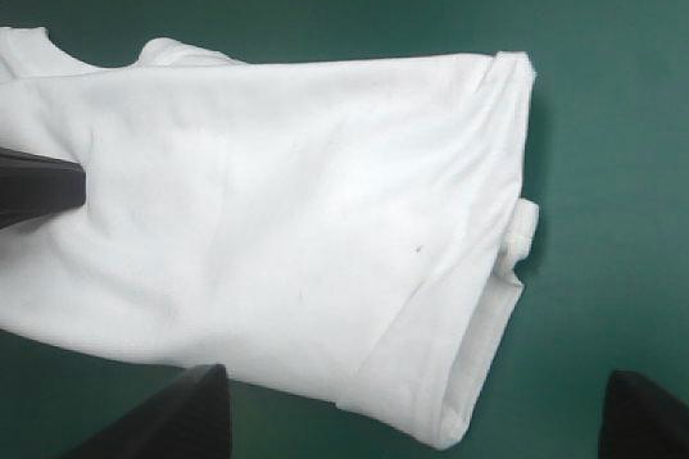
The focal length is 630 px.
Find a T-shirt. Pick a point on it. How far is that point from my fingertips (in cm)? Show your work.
Where the fingertips would meet: at (415, 412), depth ~ 12.2 cm
T-shirt: at (312, 227), depth ~ 28.7 cm
Forward = object depth - fingertip depth = 28.7 - 12.2 = 16.5 cm
Right of the fingertips ~ -4.5 cm
Down from the fingertips ~ -4.0 cm
Distance = sqrt(forward**2 + right**2 + down**2) = sqrt(16.5**2 + (-4.5)**2 + (-4.0)**2) = 17.6 cm
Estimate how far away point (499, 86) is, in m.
0.28
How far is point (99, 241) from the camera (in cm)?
35.5
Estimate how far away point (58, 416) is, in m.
0.35
